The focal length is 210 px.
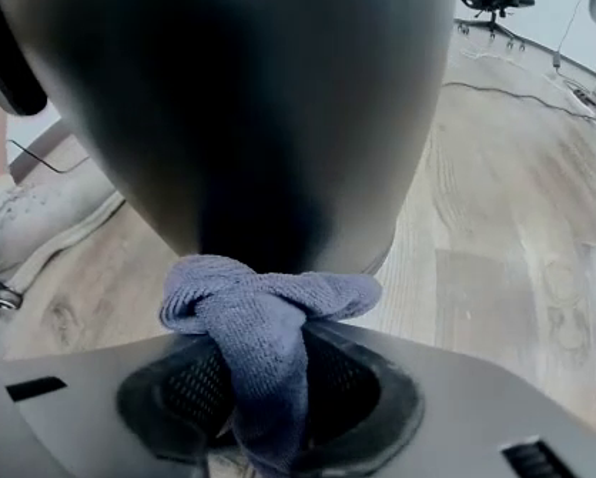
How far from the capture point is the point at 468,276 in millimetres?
162

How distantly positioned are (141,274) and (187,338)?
0.168m

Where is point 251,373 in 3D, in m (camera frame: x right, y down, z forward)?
(-0.016, 0.051, 0.074)

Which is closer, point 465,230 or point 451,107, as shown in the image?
point 465,230

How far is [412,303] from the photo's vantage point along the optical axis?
0.514ft

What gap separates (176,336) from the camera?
76 millimetres

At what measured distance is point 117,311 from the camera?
170mm

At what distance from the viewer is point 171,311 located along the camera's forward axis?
7.7 cm

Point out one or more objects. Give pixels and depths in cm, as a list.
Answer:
- bunched blue cloth [255,330]: 7.6 cm

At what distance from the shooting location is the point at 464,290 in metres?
0.156

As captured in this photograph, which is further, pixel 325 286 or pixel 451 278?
pixel 451 278

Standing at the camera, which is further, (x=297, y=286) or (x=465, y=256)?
(x=465, y=256)

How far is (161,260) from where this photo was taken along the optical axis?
20.1cm

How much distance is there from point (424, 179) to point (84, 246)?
45.1 centimetres

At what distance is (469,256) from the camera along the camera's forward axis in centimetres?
17.1

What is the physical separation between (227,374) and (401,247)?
6.49 inches

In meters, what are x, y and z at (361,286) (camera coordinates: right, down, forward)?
(0.031, 0.023, 0.103)
